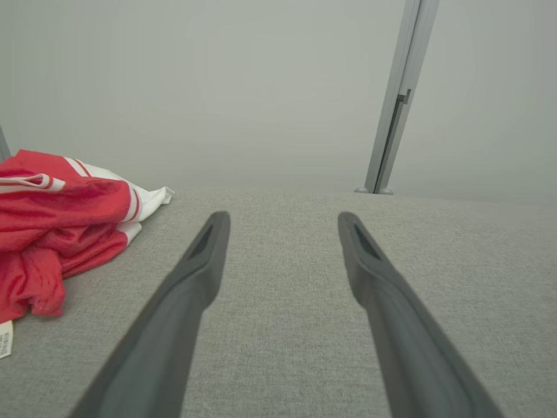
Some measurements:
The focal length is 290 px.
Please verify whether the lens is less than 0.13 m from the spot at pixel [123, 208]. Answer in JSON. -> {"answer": false}
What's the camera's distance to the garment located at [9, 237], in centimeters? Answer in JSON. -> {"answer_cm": 23.3}
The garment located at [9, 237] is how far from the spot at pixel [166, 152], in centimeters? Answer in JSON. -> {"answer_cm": 55.4}
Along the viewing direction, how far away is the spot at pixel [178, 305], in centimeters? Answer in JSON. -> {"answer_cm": 7.0}
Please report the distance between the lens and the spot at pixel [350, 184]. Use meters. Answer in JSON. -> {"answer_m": 0.770}
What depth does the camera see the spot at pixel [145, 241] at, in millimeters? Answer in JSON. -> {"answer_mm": 325}
